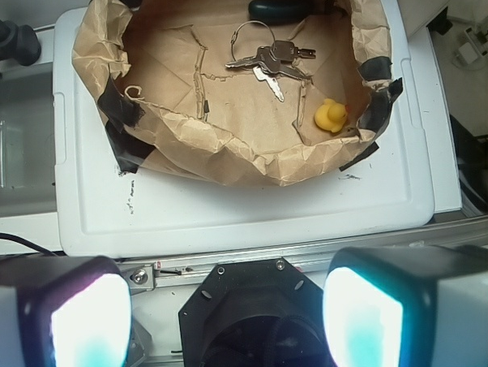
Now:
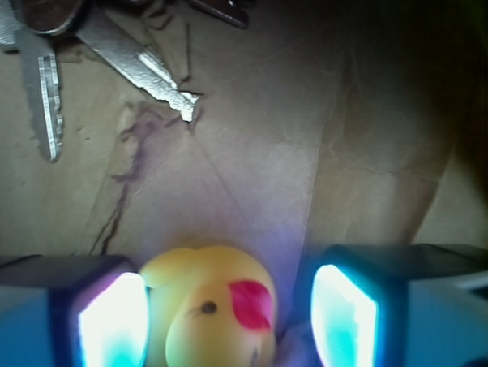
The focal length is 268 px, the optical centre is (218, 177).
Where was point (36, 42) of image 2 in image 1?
[269, 76]
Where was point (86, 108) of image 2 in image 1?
[285, 89]
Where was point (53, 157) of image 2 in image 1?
[279, 101]
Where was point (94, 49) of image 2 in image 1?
[284, 75]
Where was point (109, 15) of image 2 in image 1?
[286, 66]
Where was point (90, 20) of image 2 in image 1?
[282, 68]
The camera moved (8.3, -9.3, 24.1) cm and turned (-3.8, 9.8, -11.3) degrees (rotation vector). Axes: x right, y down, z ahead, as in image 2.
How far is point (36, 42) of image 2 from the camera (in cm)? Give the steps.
Match in image 1: (269, 76)
Lens distortion: too large to triangulate
Estimated depth ~ 7.1 cm
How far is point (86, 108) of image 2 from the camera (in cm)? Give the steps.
Match in image 1: (285, 89)
Lens distortion: small
Without the rotation = (285, 89) rotated by (3.8, -9.8, 11.3) degrees = (256, 83)
Shift in x = 256 - 86 = 170 px
Pixels from centre = 256 - 218 = 38 px
Depth = (focal length * move right - pixels from centre * move ahead) / shift = (268 * 8.3 - 38 * 24.1) / 170 = (2224.4 - 915.8) / 170 = 1308.6 / 170 = 7.7 cm
